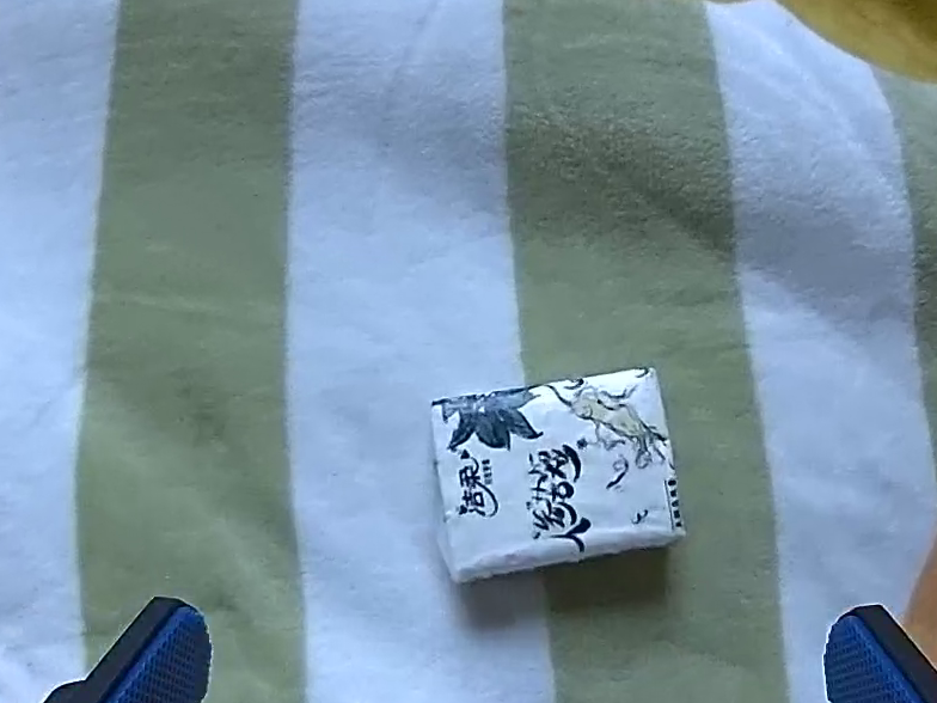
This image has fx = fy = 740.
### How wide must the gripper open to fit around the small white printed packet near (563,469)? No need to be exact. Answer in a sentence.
I'd estimate 0.07 meters.

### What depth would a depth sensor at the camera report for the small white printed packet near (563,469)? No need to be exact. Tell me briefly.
0.20 meters or so.

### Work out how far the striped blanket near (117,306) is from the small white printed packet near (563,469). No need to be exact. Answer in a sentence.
It's about 0.15 meters.

